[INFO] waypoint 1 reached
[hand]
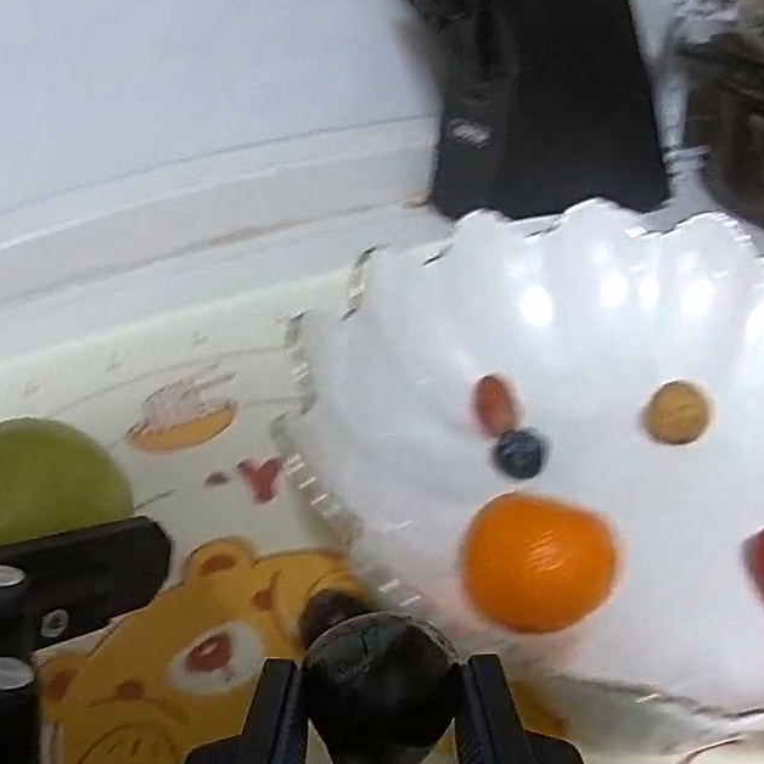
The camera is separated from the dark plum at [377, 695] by 114 millimeters.
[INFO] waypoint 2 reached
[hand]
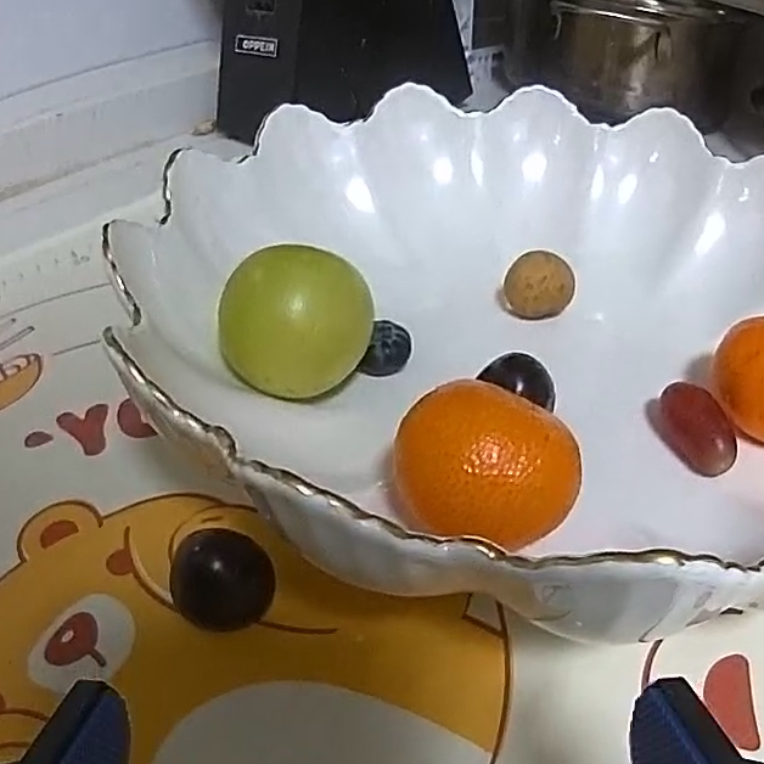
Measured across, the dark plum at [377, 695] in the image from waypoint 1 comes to 25 millimeters.
